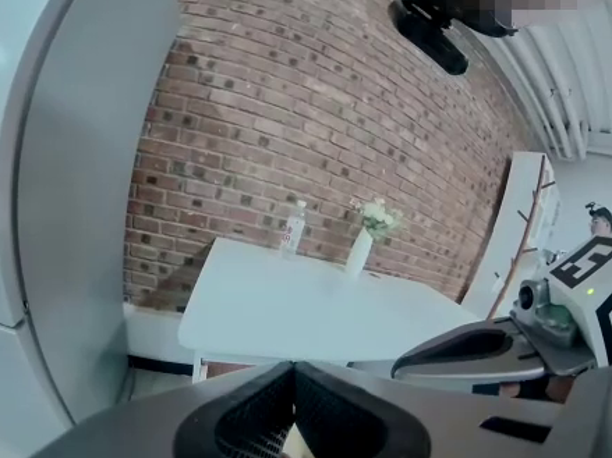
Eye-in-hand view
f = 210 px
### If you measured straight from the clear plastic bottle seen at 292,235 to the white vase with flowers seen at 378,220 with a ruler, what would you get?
33.1cm

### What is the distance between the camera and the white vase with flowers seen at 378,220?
74.7cm

